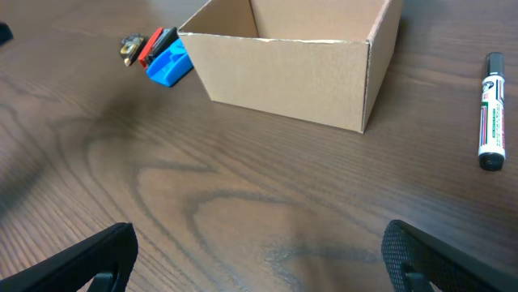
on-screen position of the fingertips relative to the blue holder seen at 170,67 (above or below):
below
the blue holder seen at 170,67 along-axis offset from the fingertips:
33 cm
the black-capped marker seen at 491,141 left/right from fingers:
18 cm right
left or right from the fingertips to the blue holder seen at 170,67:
left
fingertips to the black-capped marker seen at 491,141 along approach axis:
12 cm
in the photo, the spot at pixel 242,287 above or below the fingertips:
below
